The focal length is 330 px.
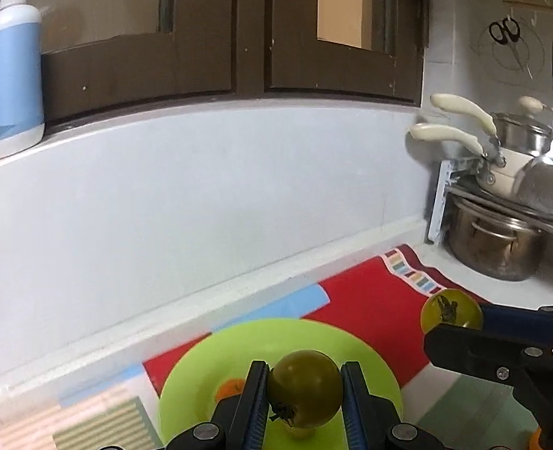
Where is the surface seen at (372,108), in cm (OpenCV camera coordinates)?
(12.5, -16.3, 41.3)

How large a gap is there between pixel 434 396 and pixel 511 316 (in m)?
0.20

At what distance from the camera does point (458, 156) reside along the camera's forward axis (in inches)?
23.16

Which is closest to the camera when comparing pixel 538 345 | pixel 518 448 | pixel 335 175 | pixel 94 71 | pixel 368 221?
pixel 538 345

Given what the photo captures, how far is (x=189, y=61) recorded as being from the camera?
318 millimetres

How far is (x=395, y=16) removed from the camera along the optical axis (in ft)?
1.52

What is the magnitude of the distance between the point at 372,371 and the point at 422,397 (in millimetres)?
59

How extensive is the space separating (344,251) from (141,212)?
279mm

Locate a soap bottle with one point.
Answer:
(10, 71)

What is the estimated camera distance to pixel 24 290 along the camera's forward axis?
0.727 ft

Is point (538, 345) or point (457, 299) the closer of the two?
point (538, 345)

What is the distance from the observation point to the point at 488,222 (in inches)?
16.98

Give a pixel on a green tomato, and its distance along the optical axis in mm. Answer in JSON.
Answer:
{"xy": [305, 388], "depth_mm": 96}

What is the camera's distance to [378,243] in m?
0.48

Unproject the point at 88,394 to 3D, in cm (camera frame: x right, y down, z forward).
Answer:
(-19.2, 15.5, 25.2)

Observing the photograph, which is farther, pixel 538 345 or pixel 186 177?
pixel 186 177

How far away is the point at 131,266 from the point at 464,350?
10.94 inches

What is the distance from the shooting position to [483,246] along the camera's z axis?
45.4cm

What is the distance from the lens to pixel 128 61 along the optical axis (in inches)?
11.04

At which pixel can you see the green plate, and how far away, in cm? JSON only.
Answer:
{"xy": [372, 363], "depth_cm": 28.5}
